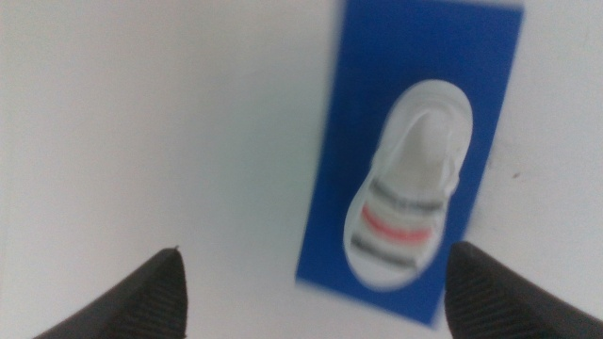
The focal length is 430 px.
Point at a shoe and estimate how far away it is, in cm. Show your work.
Location: (386, 235)
Edge pixels: (368, 173), (449, 197)
Apparent size = sqrt((449 - 368)^2 + (197 - 173)^2) = 84 px
Real size ≈ 4.9 cm
Depth = focal length * real size / apparent size = 430 * 4.9 / 84 = 25.1 cm
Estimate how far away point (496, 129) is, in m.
0.249
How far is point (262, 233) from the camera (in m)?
0.299
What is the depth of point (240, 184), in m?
0.298
